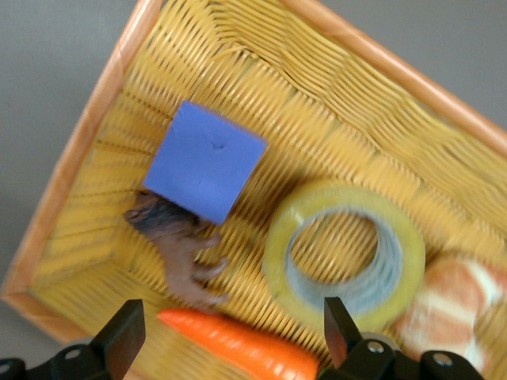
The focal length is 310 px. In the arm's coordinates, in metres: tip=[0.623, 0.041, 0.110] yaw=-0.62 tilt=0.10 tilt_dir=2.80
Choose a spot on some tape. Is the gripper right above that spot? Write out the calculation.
Tape: pixel (379, 293)
Going straight down, the gripper lands at: (253, 243)
Error right in the image ≈ 0.097 m
Error up in the image ≈ -0.025 m
Image right, in the arm's axes = (cos(yaw), sin(yaw)) = (cos(-0.62), sin(-0.62)) = (0.814, -0.581)
Image up, in the arm's axes = (-sin(yaw), cos(yaw)) = (0.581, 0.814)
Move = error right × image right + error up × image up = 0.097 × (0.814, -0.581) + (-0.025) × (0.581, 0.814) = (0.064, -0.077) m
New position = tip + move = (0.623, 0.041) + (0.064, -0.077) = (0.687, -0.036) m
Length of the move = √(0.064² + (-0.077)²) = 0.100 m
Lined up (within 0.02 m)? 0.100 ≥ 0.02, so no
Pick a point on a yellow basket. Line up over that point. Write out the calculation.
Yellow basket: pixel (342, 111)
Going straight down, the gripper lands at: (253, 243)
Error right in the image ≈ 0.070 m
Error up in the image ≈ 0.109 m
Image right, in the arm's axes = (cos(yaw), sin(yaw)) = (cos(-0.62), sin(-0.62)) = (0.814, -0.581)
Image up, in the arm's axes = (-sin(yaw), cos(yaw)) = (0.581, 0.814)
Move = error right × image right + error up × image up = 0.070 × (0.814, -0.581) + 0.109 × (0.581, 0.814) = (0.120, 0.048) m
New position = tip + move = (0.623, 0.041) + (0.120, 0.048) = (0.743, 0.089) m
Length of the move = √(0.120² + 0.048²) = 0.129 m
Already lined up (within 0.02 m)? 0.129 ≥ 0.02, so no
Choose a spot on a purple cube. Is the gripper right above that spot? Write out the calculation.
Purple cube: pixel (207, 157)
Going straight down, the gripper lands at: (253, 243)
Error right in the image ≈ -0.022 m
Error up in the image ≈ 0.076 m
Image right, in the arm's axes = (cos(yaw), sin(yaw)) = (cos(-0.62), sin(-0.62)) = (0.814, -0.581)
Image up, in the arm's axes = (-sin(yaw), cos(yaw)) = (0.581, 0.814)
Move = error right × image right + error up × image up = -0.022 × (0.814, -0.581) + 0.076 × (0.581, 0.814) = (0.026, 0.075) m
New position = tip + move = (0.623, 0.041) + (0.026, 0.075) = (0.649, 0.116) m
Length of the move = √(0.026² + 0.075²) = 0.079 m
Lined up (within 0.02 m)? 0.079 ≥ 0.02, so no
